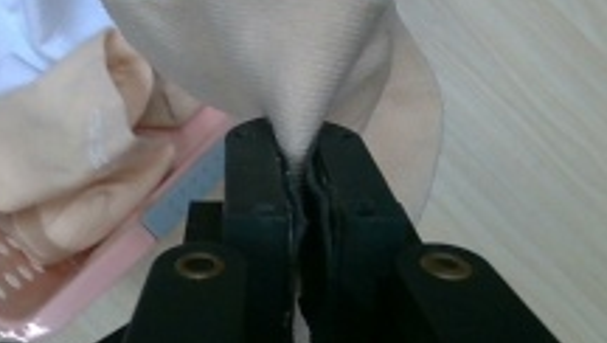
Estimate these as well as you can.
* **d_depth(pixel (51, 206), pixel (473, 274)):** 18.7 cm
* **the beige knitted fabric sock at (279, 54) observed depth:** 11.2 cm
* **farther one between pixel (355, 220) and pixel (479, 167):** pixel (479, 167)
